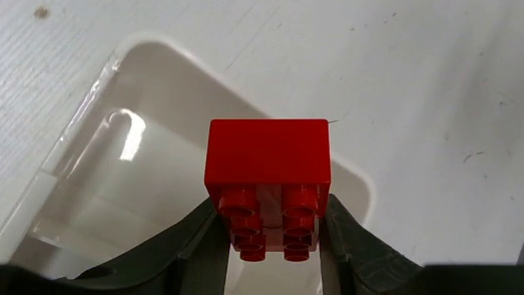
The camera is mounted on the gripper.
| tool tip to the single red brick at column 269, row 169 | 5.3cm |
